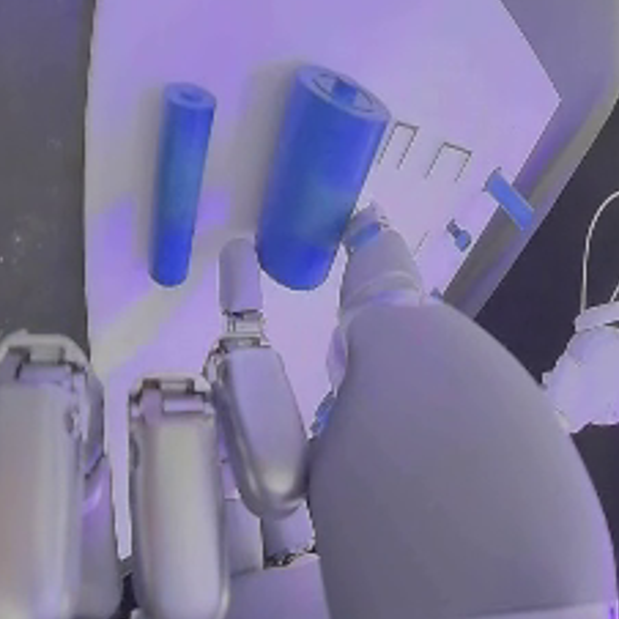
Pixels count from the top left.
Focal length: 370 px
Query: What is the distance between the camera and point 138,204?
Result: 108 millimeters
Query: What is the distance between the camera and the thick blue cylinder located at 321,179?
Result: 113 millimeters
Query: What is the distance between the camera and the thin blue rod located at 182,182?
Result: 96 millimeters
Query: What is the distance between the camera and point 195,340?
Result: 170 millimeters
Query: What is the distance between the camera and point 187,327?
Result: 161 millimeters
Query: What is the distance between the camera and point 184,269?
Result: 116 millimeters
